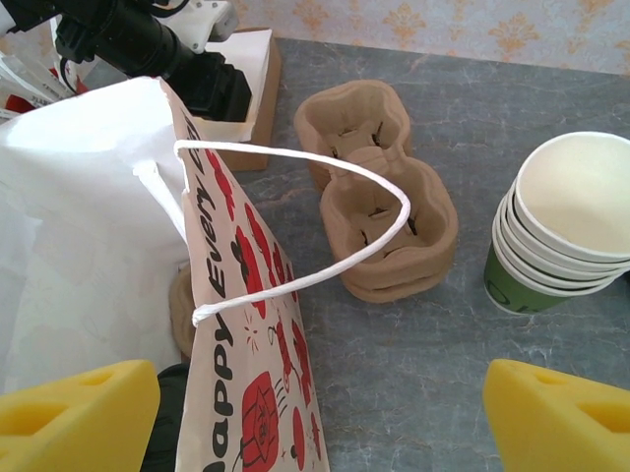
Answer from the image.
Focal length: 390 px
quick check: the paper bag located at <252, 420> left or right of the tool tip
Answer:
left
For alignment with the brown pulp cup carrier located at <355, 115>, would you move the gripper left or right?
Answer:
right
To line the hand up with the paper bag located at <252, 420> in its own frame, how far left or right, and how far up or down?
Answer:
Left: 3.0 centimeters; down: 7.6 centimeters
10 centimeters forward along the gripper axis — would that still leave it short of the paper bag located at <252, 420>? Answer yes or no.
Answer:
No
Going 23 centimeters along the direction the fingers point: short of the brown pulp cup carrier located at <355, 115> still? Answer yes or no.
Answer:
Yes
